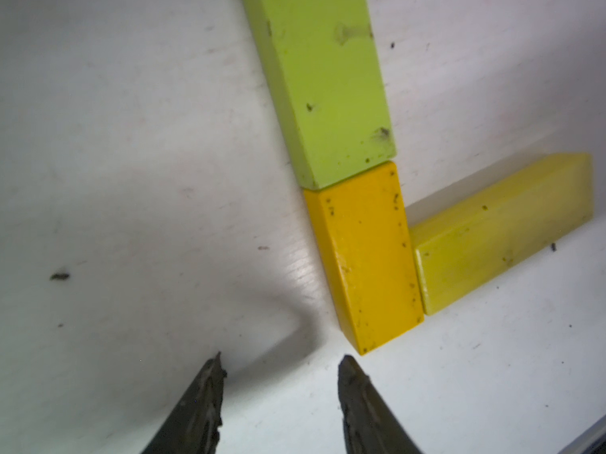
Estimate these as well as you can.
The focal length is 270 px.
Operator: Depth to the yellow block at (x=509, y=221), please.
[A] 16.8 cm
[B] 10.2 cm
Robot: B
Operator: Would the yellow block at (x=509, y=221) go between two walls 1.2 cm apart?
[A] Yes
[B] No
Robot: B
